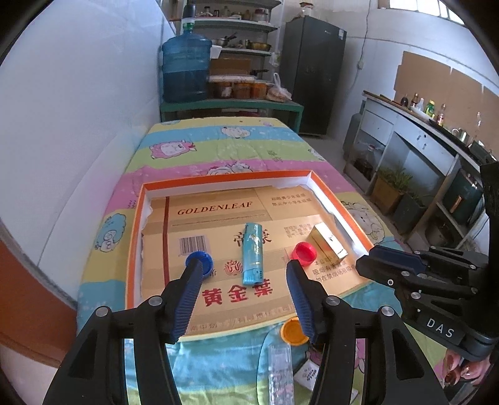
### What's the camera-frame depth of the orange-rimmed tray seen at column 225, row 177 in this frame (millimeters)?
I'd estimate 307 millimeters.

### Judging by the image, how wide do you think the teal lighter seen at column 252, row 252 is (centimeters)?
My estimate is 2.4 centimeters.

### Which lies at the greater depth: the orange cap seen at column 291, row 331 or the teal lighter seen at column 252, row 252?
I think the teal lighter.

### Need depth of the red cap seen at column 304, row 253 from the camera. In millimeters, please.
Close to 237 millimeters.

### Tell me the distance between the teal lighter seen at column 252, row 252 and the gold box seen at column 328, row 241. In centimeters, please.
The distance is about 10.5 centimeters.

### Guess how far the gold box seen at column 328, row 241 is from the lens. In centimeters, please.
I'd estimate 23.8 centimeters.

